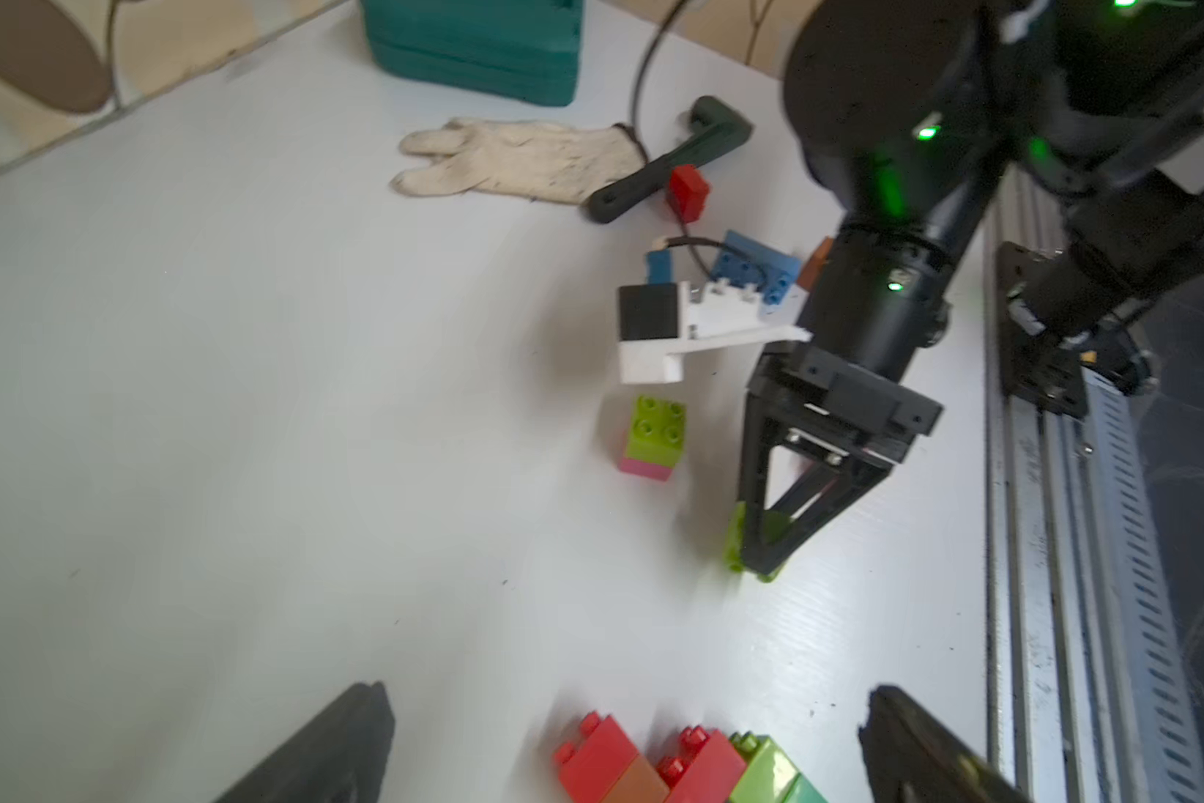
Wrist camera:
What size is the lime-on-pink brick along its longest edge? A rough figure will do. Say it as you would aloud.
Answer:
five centimetres
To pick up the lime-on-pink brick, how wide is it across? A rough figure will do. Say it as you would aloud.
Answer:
three centimetres
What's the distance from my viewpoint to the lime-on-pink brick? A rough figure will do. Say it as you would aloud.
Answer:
twenty-eight centimetres
